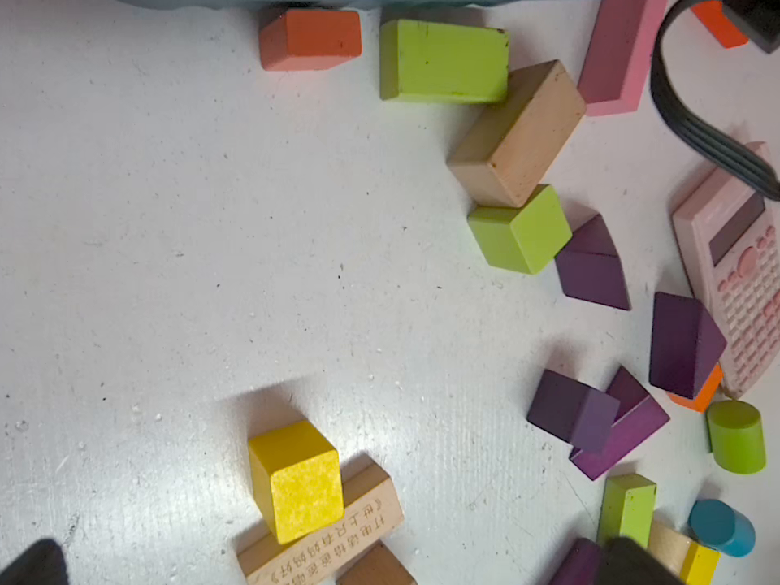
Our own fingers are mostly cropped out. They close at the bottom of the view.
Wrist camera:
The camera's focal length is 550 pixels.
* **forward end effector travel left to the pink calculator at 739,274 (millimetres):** 246
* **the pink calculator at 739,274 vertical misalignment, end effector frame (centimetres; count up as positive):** -7.5
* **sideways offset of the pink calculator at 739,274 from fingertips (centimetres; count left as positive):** -26.3
